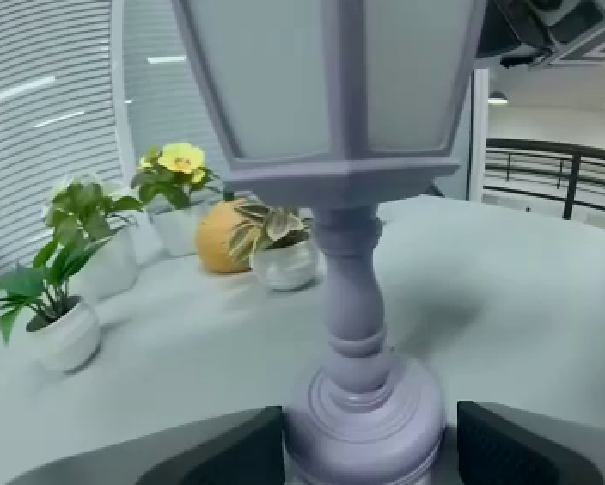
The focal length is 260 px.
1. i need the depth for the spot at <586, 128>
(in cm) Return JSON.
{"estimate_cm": 164.9}
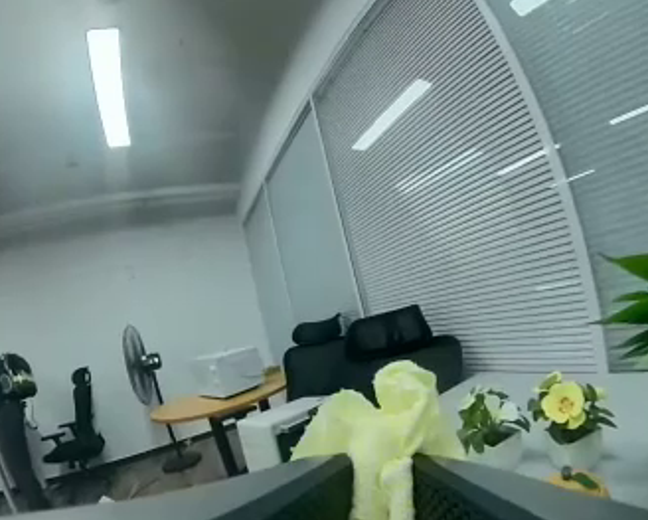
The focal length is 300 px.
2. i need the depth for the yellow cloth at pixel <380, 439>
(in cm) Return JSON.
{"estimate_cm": 9.6}
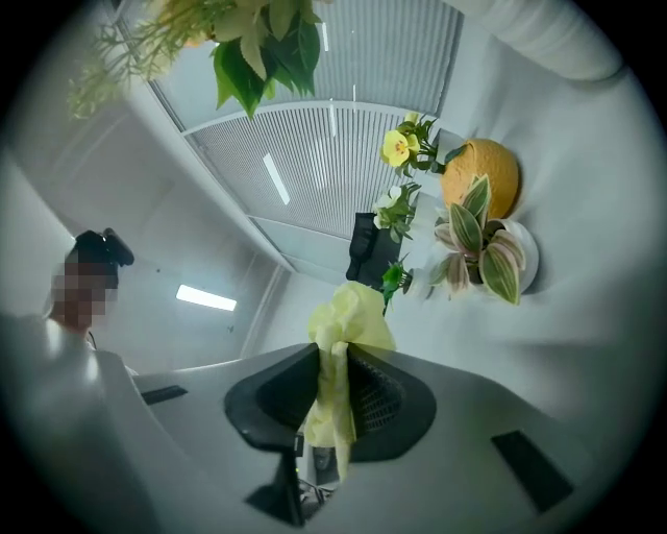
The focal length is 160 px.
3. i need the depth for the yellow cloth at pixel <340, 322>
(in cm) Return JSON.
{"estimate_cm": 11.0}
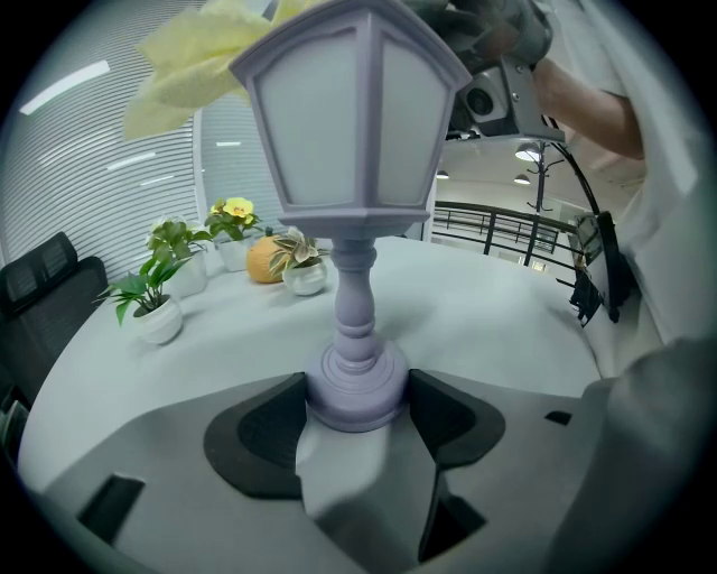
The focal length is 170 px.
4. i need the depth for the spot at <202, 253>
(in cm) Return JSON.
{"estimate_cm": 25.8}
